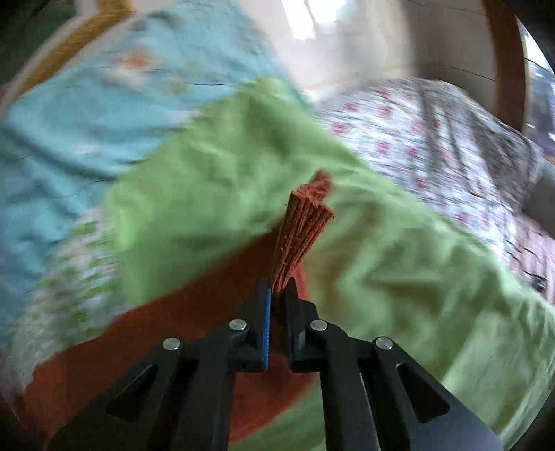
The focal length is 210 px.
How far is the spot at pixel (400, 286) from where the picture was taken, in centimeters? 15.1 centimeters from the camera.
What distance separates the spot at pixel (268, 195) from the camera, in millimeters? Looks like 249 millimeters.
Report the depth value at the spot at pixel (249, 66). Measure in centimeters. 29.2 centimeters or so.
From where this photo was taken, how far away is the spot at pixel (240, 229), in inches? Looks like 9.4 inches.
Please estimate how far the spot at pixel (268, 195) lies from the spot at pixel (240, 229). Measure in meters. Straight line: 0.052 meters.
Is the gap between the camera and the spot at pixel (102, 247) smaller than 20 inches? yep
